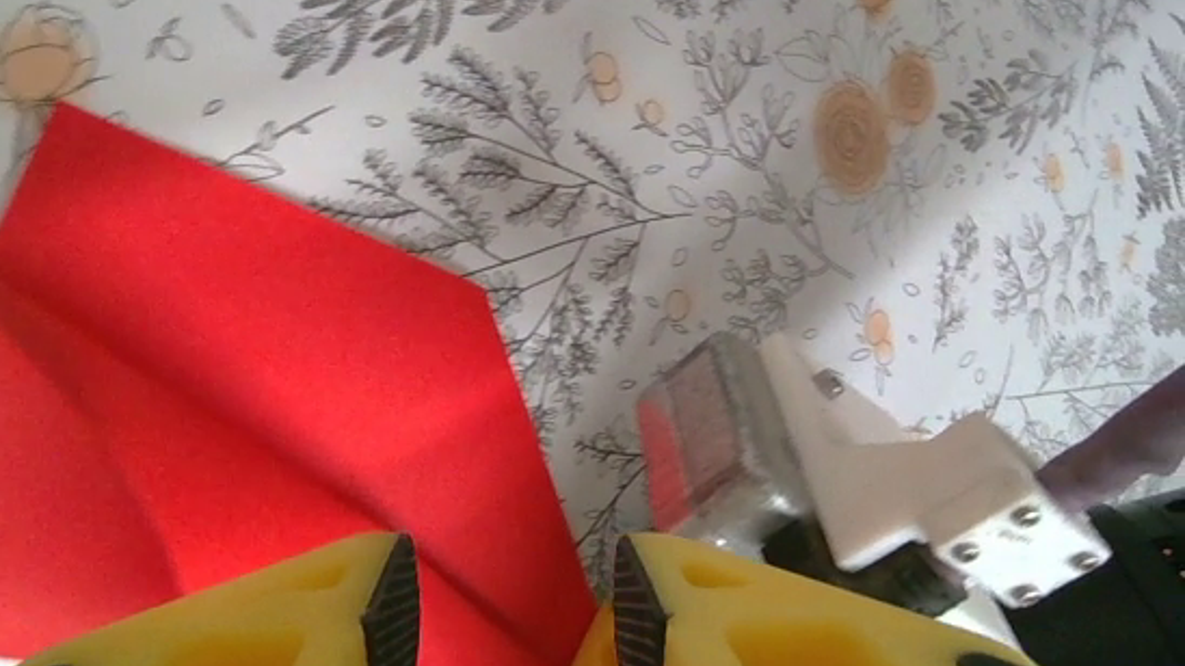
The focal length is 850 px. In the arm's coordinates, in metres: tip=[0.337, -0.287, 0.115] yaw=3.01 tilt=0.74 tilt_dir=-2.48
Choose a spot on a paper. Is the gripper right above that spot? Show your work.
Paper: at (212, 392)
Going straight down, the gripper lands at: (261, 450)
Gap right in the image ≈ -0.010 m
Gap up in the image ≈ 0.013 m
Image right, in the arm's axes = (cos(yaw), sin(yaw)) = (cos(3.01), sin(3.01)) = (-0.991, 0.131)
Image up, in the arm's axes = (-sin(yaw), cos(yaw)) = (-0.131, -0.991)
Move = gap right × image right + gap up × image up = -0.010 × (-0.991, 0.131) + 0.013 × (-0.131, -0.991) = (0.008, -0.014) m
Target = tip + move = (0.337, -0.287) + (0.008, -0.014) = (0.345, -0.301) m
Length of the move = √(0.008² + (-0.014)²) = 0.016 m
Lined up (within 0.02 m)? 0.016 < 0.02, so yes
